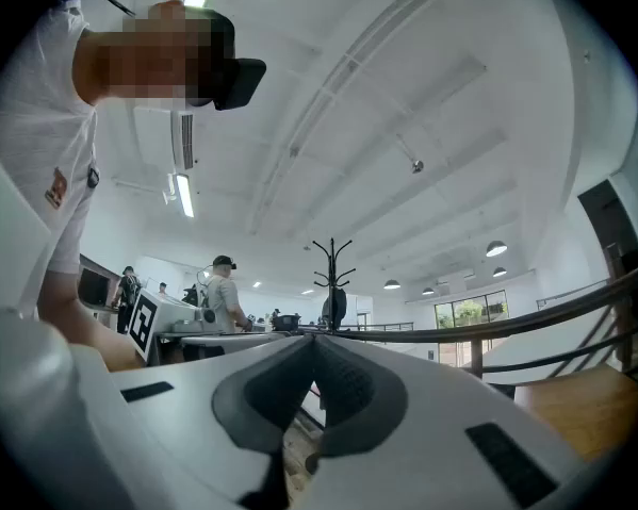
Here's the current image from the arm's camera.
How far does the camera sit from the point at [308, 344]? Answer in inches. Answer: 4 inches from the camera.
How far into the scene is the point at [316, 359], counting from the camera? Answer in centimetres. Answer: 10 centimetres from the camera.
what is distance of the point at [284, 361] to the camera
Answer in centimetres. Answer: The camera is 7 centimetres from the point at [284, 361].
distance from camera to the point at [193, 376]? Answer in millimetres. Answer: Roughly 42 millimetres from the viewpoint.
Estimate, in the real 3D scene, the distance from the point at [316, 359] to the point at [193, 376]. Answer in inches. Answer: Estimated: 3 inches.
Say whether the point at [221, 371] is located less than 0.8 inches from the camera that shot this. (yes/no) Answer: no
